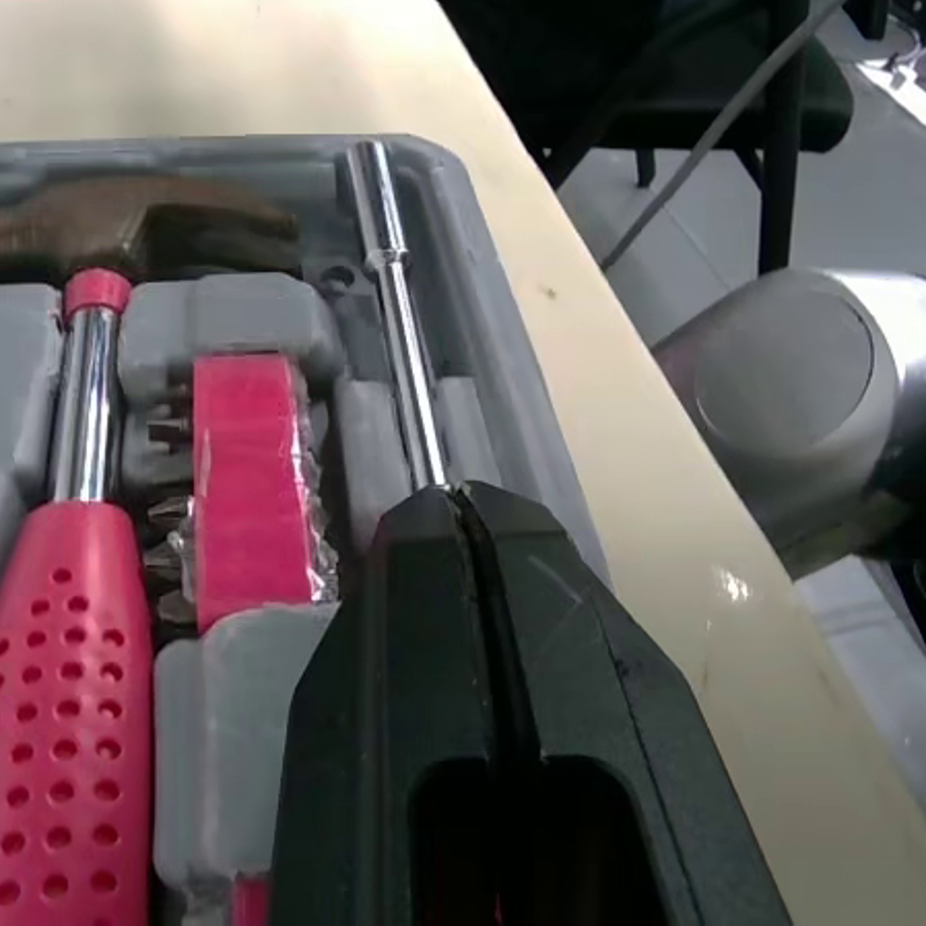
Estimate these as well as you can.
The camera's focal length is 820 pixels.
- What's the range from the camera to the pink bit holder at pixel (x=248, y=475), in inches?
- 4.6 in
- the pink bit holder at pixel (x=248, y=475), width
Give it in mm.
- 16 mm
